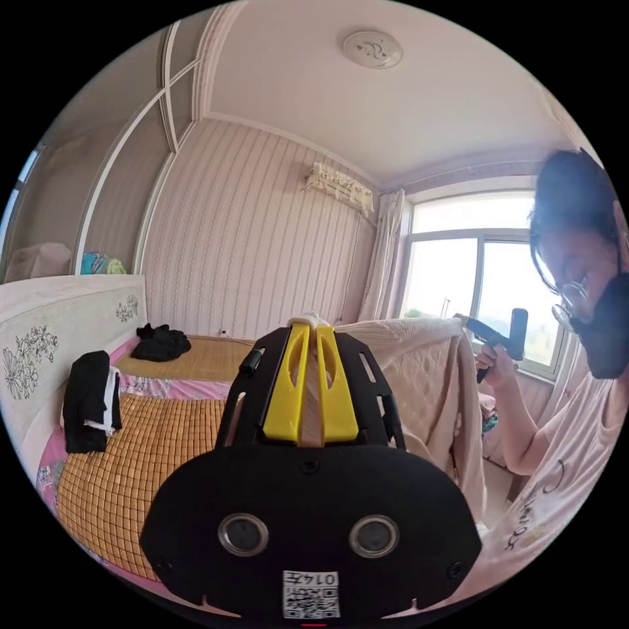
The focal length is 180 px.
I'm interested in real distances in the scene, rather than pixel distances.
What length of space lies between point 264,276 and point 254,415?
216.9 centimetres

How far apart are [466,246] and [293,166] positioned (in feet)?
8.055

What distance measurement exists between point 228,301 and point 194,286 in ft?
1.353

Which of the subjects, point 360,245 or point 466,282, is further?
point 360,245

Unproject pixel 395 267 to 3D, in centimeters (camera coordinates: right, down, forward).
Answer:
(116.7, -78.5, 250.3)

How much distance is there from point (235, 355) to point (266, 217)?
1553 millimetres

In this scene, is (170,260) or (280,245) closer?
(170,260)

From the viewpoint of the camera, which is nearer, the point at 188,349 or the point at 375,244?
the point at 188,349

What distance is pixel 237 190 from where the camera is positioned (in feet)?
5.422

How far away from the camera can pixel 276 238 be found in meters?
2.028

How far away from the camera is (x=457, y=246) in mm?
1935

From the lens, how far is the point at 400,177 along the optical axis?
2235 mm

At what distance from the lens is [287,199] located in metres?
1.952

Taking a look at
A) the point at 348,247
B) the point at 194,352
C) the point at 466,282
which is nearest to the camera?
the point at 194,352

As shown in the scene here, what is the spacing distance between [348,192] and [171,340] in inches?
107.76

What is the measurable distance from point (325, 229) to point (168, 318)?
2.217m

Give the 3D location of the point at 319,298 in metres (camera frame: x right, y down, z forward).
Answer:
(0.048, -0.310, 2.506)

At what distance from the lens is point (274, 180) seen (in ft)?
5.917

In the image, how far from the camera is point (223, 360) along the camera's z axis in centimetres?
145.2

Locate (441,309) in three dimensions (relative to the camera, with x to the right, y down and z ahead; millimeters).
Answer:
(1641, -152, 2093)

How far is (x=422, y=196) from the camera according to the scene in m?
2.181

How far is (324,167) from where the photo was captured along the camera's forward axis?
1.848 metres

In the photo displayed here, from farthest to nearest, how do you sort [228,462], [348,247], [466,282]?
[348,247] > [466,282] > [228,462]
